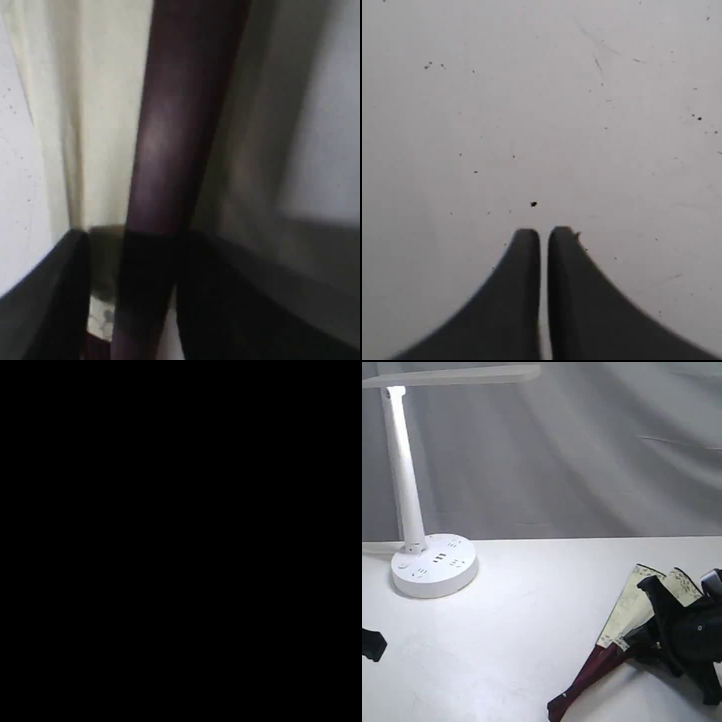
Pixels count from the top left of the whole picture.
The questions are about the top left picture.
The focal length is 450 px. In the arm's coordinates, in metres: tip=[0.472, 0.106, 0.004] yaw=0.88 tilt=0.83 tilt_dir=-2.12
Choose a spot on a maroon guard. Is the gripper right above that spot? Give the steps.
Maroon guard: at (180, 125)
Going straight down, the gripper lands at: (167, 245)
Offset right in the picture: about 0.019 m
Offset up in the picture: about 0.048 m
Picture right, in the arm's axes = (cos(yaw), sin(yaw)) = (cos(0.88), sin(0.88)) = (0.637, 0.771)
Picture up, in the arm's axes = (-sin(yaw), cos(yaw)) = (-0.771, 0.637)
Move = offset right * picture right + offset up * picture up = 0.019 * (0.637, 0.771) + 0.048 * (-0.771, 0.637) = (-0.025, 0.045) m
New position = tip + move = (0.472, 0.106) + (-0.025, 0.045) = (0.447, 0.151) m
Distance to move = sqrt((-0.025)^2 + 0.045^2) = 0.051 m
Lined up (within 0.02 m)? 0.051 >= 0.02, so no
